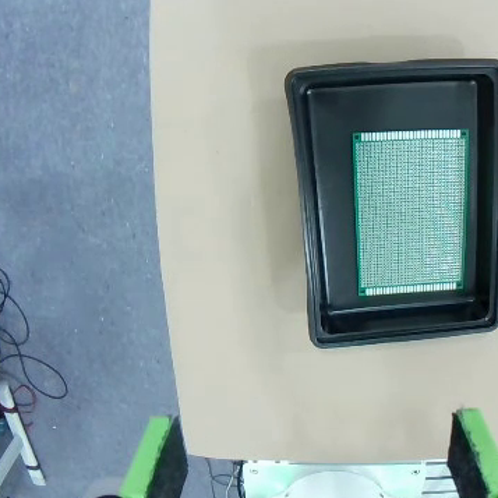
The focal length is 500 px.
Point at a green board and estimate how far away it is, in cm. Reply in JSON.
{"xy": [410, 172], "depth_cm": 33.8}
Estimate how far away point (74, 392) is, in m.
1.52
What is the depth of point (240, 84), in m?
0.32
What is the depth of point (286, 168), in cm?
33.9
